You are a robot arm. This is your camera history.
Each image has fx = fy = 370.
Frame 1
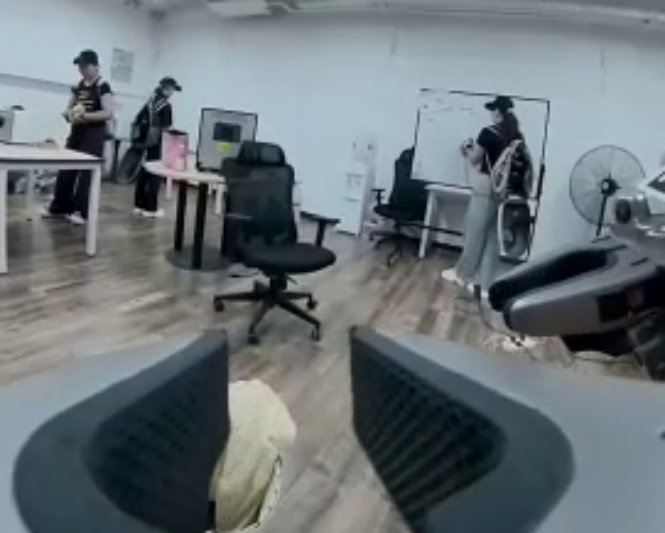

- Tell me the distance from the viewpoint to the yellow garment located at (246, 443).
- It's roughly 0.8 metres from the lens.
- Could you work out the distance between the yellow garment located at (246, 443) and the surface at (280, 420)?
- approx 0.1 metres
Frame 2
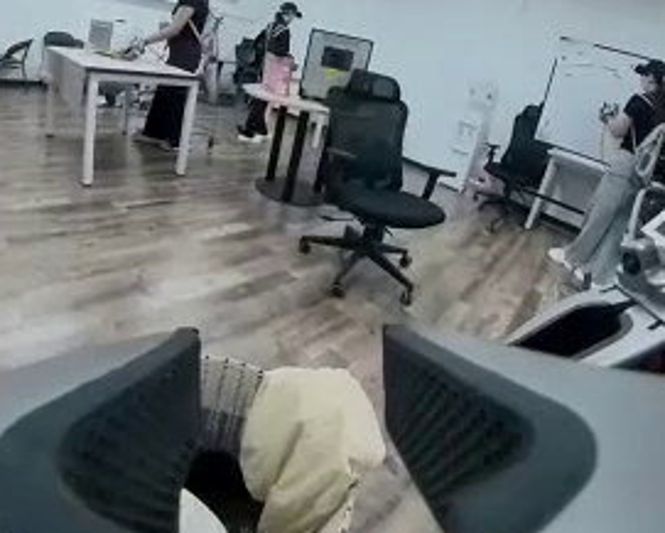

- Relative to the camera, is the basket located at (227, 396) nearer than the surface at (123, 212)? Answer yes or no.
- Yes.
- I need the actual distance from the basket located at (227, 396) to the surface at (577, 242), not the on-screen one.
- Looks like 2.6 metres.
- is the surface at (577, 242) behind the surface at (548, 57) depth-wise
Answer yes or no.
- No.
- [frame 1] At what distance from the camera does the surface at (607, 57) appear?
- About 3.1 metres.
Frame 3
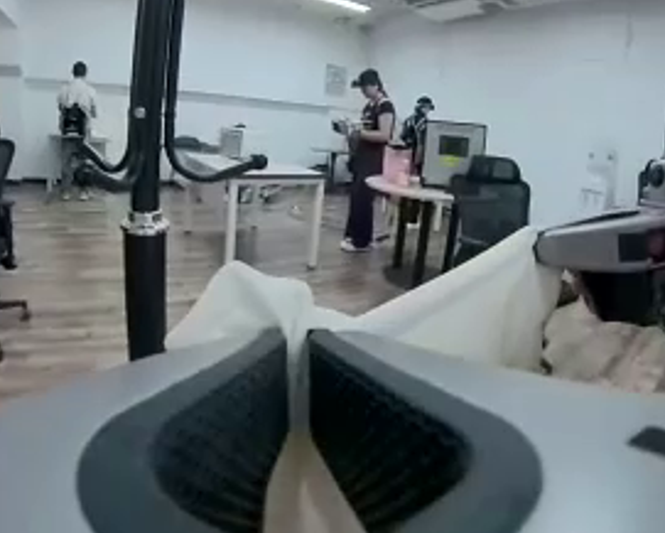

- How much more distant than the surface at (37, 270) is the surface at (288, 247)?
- Roughly 1.3 metres farther from the camera.
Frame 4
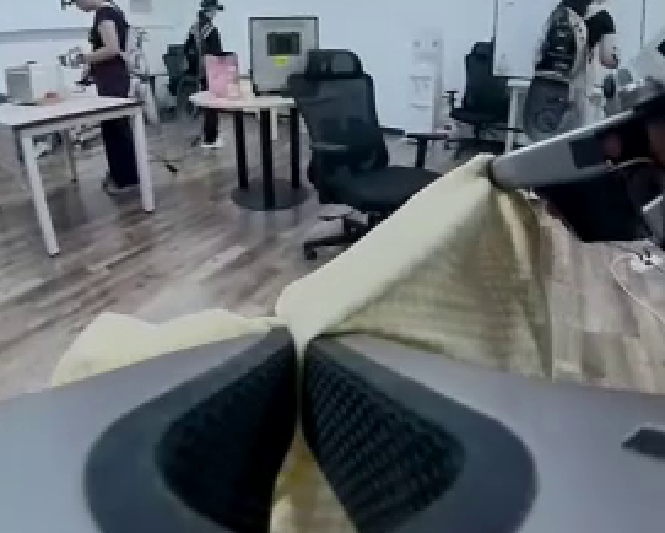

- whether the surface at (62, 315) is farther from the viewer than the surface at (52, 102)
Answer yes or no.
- No.
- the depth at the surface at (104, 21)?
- 1.8 metres.
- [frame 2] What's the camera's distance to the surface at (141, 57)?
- Maybe 2.3 metres.
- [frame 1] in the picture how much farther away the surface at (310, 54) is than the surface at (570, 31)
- Estimated 1.1 metres.
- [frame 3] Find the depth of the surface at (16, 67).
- 3.2 metres, roughly.
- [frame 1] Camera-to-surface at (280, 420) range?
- 0.8 metres from the camera.
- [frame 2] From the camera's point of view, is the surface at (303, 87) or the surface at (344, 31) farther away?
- The surface at (344, 31) is the farther one.
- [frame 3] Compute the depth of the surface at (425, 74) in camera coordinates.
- The depth is 4.9 metres.
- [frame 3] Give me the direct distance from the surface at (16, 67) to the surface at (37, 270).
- Looks like 3.3 metres.
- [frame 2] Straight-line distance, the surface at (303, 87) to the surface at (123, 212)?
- Looks like 1.4 metres.
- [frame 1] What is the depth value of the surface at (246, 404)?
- The surface at (246, 404) sits about 0.8 metres away.
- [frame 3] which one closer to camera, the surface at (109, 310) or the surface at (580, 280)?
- The surface at (580, 280).
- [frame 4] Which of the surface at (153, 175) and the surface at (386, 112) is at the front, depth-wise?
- The surface at (153, 175), I think.
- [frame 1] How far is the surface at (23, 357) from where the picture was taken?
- The surface at (23, 357) sits about 1.3 metres away.
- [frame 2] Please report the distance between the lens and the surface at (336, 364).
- Its depth is about 1.4 metres.
